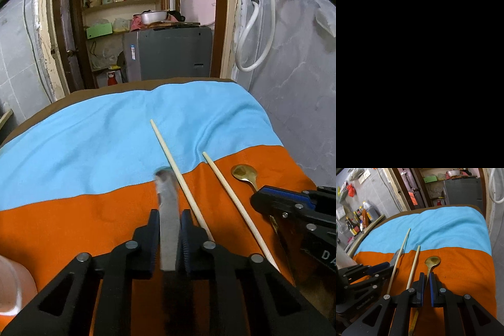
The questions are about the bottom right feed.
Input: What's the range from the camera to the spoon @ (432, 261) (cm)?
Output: About 13.3 cm.
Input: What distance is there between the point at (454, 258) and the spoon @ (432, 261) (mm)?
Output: Roughly 38 mm.
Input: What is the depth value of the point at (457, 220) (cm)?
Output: It's 15.9 cm away.
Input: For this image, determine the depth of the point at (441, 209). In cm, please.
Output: About 20.0 cm.
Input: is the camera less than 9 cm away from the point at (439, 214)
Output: Nope.
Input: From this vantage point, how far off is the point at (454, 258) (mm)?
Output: I'd estimate 123 mm.
